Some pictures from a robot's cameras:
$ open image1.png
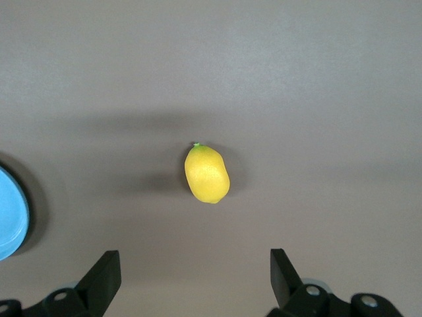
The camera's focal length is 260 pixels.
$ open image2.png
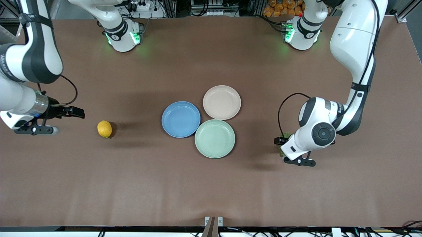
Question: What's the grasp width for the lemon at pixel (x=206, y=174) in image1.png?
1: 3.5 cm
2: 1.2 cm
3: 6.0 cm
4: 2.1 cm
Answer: 3: 6.0 cm

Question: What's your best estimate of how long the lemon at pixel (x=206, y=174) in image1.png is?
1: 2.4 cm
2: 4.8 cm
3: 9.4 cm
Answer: 3: 9.4 cm

